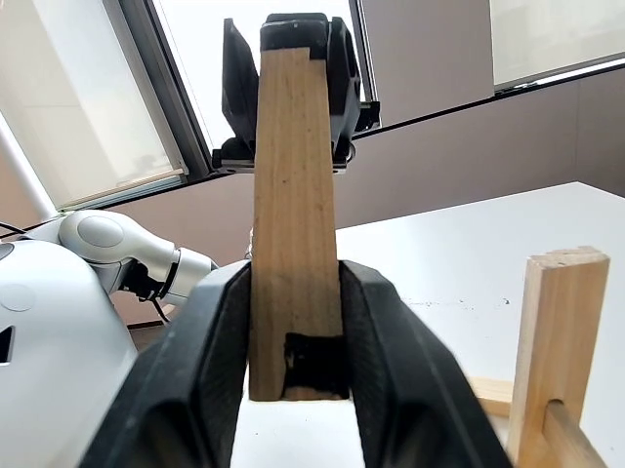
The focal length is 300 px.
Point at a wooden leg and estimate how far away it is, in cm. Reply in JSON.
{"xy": [296, 299], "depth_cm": 9.5}
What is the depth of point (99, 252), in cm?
33.9
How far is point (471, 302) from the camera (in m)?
0.49
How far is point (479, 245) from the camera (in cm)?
64.6
